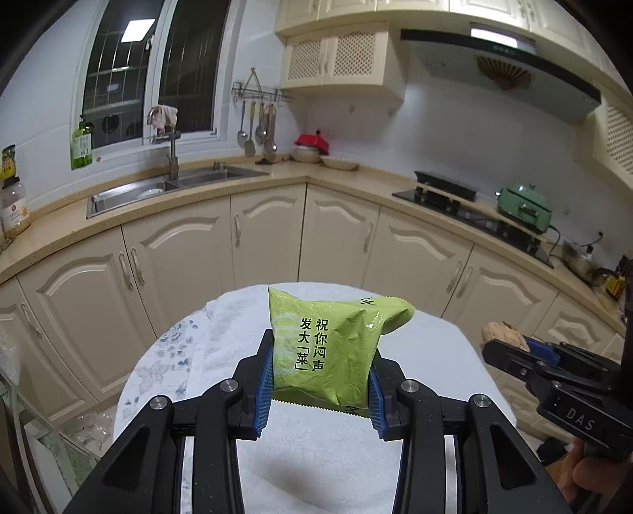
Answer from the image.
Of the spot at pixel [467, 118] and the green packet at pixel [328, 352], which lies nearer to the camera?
The green packet at pixel [328, 352] is closer to the camera.

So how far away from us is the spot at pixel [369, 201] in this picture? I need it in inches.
The camera is 32.0 inches from the spot at pixel [369, 201].

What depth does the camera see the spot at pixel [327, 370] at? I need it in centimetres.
9.6 centimetres or so.

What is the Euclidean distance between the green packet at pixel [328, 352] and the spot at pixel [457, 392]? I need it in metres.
About 0.209 metres.

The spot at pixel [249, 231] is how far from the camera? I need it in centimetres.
Estimated at 86.3 centimetres.

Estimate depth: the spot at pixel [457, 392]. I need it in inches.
About 8.7 inches.

